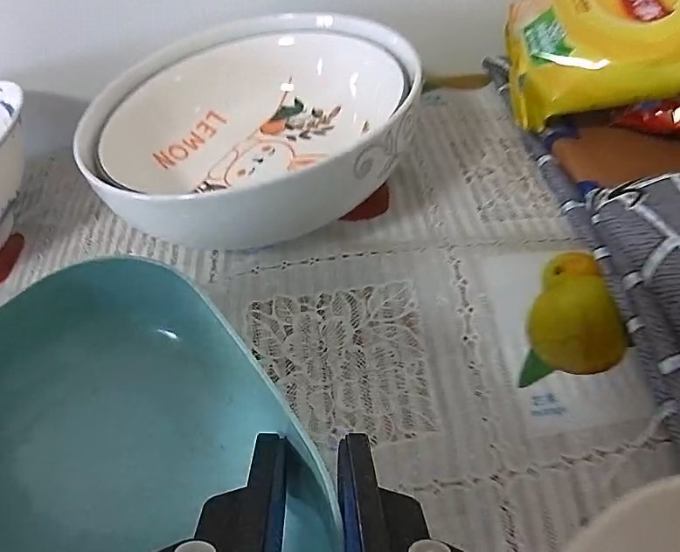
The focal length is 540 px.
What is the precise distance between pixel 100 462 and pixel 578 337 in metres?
0.203

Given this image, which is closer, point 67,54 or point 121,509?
point 121,509

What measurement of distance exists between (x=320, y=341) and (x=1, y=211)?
22.6cm

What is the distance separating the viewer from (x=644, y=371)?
0.217m

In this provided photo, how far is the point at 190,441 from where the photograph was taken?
13.9cm

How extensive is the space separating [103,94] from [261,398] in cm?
26.1

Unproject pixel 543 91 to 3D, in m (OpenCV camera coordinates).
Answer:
(0.120, -0.110, 0.289)

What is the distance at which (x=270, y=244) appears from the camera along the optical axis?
0.264m

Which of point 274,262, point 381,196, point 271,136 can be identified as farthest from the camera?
point 271,136

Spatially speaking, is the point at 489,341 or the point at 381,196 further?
the point at 381,196

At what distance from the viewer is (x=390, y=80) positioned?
11.49 inches

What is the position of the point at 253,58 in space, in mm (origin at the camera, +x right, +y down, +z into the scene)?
(-58, -149, 345)

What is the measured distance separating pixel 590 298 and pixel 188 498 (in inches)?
7.81

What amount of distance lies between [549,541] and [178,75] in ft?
1.119

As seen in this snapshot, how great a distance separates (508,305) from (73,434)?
0.192 meters

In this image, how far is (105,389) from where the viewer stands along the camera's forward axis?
0.151 m

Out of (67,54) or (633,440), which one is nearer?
(633,440)

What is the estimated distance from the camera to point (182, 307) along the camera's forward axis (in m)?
0.144

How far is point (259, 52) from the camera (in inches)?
13.54

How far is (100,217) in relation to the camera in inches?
12.92

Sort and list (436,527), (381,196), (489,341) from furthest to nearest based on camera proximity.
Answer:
(381,196), (489,341), (436,527)

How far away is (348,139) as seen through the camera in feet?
1.044

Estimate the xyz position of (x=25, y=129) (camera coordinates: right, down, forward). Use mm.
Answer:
(-258, -127, 382)
